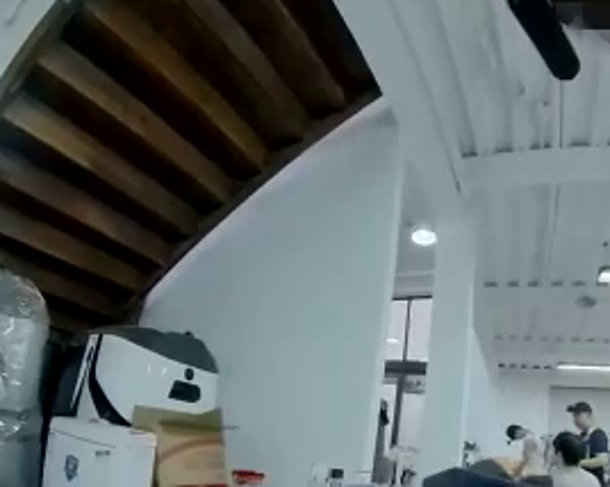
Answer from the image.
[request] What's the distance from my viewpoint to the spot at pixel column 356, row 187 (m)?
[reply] 1.790 metres
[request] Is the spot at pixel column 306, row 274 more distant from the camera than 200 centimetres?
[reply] no
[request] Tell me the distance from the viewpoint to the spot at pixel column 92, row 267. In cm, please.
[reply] 195.6 centimetres
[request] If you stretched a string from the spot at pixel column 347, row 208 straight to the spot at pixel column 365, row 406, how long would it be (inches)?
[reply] 37.9 inches
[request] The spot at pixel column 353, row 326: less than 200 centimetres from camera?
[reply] yes
